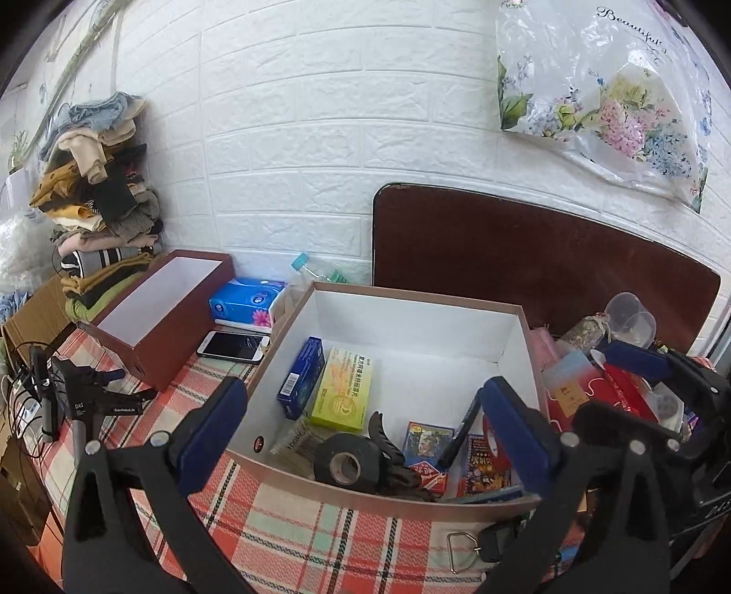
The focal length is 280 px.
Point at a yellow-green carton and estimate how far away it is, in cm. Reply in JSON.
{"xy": [345, 389], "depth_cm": 34.6}
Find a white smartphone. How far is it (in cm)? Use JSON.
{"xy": [233, 346], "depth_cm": 44.3}
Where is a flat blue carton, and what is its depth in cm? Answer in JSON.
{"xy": [302, 377], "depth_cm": 33.7}
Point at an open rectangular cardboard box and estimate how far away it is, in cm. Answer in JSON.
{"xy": [522, 349], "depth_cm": 30.8}
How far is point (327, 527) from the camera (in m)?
0.23
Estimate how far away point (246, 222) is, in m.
0.47
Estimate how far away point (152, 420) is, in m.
0.31
